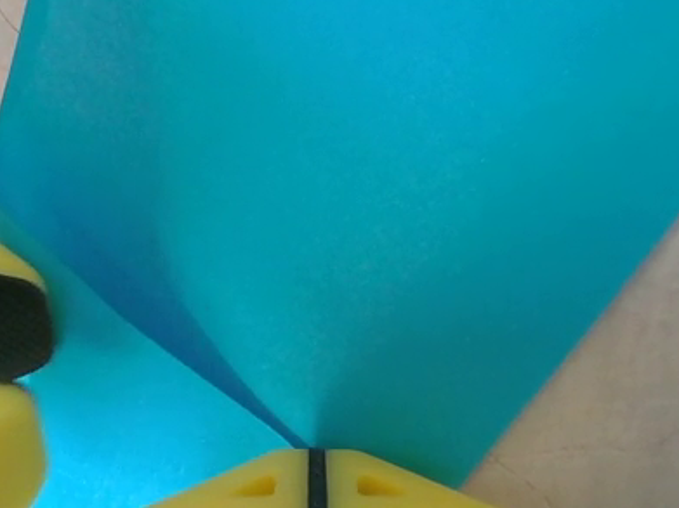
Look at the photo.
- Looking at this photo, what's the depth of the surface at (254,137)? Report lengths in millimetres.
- Its depth is about 90 mm.
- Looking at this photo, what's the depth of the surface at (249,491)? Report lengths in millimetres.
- Its depth is about 79 mm.
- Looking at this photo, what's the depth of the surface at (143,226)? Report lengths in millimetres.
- Its depth is about 104 mm.
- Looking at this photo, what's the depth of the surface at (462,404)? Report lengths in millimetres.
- Its depth is about 83 mm.
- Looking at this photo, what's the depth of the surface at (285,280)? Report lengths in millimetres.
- Its depth is about 92 mm.
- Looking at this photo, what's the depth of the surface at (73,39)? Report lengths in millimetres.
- Its depth is about 104 mm.
